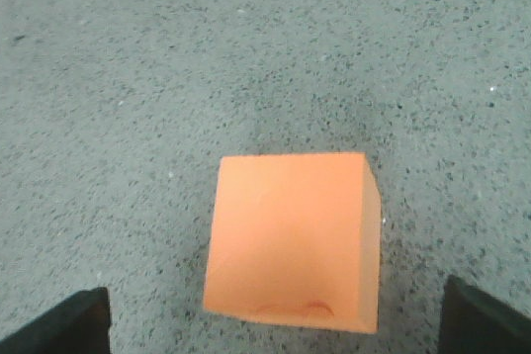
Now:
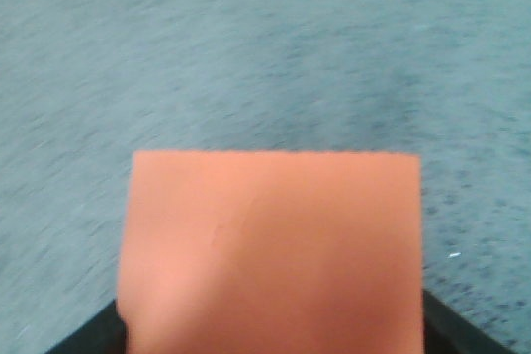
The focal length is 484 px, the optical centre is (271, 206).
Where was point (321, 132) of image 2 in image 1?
hidden
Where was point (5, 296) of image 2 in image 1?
out of view
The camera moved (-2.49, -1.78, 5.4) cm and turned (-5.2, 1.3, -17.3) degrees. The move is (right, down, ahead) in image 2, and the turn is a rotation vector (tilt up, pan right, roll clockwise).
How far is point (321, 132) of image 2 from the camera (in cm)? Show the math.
Match in image 1: hidden, so can't triangulate
Depth by eye: about 20.5 cm
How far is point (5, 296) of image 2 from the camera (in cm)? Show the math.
Match in image 1: out of view, so can't triangulate
Depth by eye: about 21.5 cm
